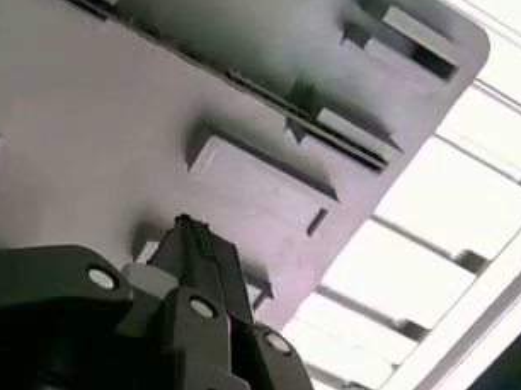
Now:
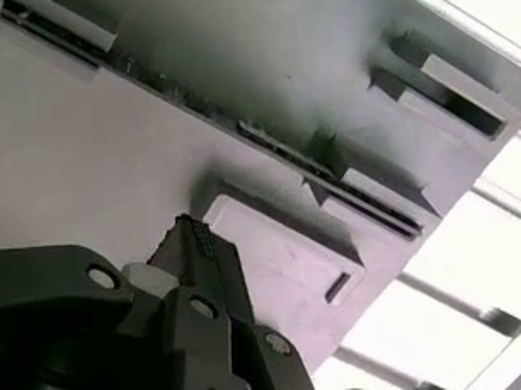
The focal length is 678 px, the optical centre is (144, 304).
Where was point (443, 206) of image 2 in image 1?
[410, 148]
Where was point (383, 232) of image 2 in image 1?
[355, 167]
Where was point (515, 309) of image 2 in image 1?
[480, 249]
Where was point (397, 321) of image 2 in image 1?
[373, 259]
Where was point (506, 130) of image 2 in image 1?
[459, 74]
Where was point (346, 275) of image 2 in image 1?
[324, 210]
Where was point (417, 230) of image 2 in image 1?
[385, 165]
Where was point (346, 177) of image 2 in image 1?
[321, 117]
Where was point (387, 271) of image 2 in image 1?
[360, 207]
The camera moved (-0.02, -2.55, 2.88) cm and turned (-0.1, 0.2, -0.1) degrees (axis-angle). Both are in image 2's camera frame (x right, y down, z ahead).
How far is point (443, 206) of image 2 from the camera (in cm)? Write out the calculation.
Same point in image 1: (410, 148)
Lens distortion: small
With the camera's turn undone = (410, 148) rotated by (0.1, -0.2, 0.1) degrees = (408, 147)
Parallax in y = 147 - 206 = -59 px
Pixels from centre = 147 - 304 = -157 px
Depth = (focal length * move down - pixels from centre * move ahead) / parallax = (678 * (-2.55) - (-157) * 2.88) / (-59) = (-1728.9 - (-452.16)) / (-59) = -1276.74 / (-59) = 21.6 cm
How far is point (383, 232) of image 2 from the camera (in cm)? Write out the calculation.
Same point in image 1: (355, 167)
Lens distortion: small
With the camera's turn undone = (355, 167) rotated by (0.1, -0.2, 0.1) degrees = (353, 166)
Parallax in y = 166 - 232 = -66 px
Pixels from centre = 166 - 304 = -138 px
Depth = (focal length * move down - pixels from centre * move ahead) / parallax = (678 * (-2.55) - (-138) * 2.88) / (-66) = (-1728.9 - (-397.44)) / (-66) = -1331.46 / (-66) = 20.2 cm
